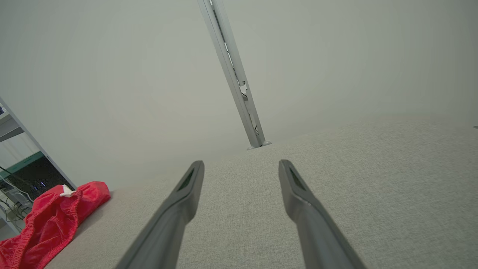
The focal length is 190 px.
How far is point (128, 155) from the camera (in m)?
0.826
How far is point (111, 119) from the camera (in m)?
0.754
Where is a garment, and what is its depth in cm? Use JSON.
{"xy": [64, 206], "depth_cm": 39.1}
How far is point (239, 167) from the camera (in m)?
0.401
